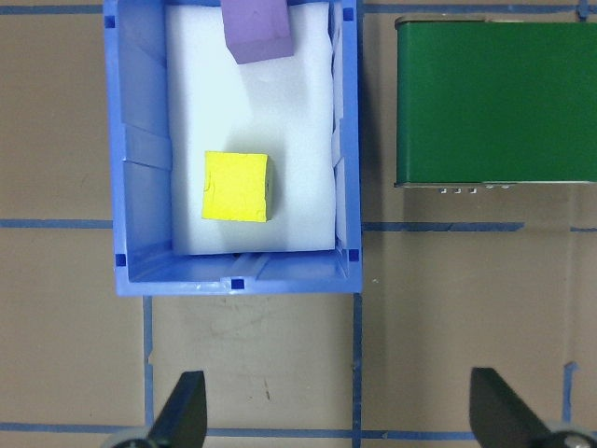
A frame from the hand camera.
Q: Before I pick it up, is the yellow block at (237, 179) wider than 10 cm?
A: No.
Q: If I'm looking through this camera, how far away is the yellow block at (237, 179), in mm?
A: Approximately 395 mm.
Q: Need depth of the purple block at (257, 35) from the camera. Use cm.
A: Approximately 39.2 cm.
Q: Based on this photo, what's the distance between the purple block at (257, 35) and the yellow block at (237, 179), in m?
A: Approximately 0.133 m.
